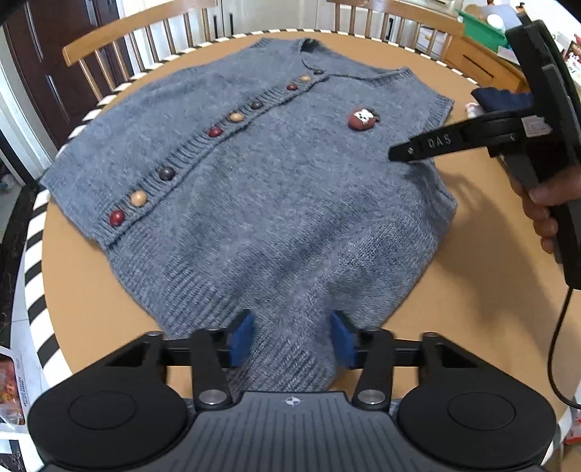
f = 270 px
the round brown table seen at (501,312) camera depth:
17 centimetres
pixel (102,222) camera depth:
19 centimetres
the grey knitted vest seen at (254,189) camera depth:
21 centimetres
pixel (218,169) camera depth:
21 centimetres
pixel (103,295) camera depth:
18 centimetres
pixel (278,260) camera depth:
17 centimetres
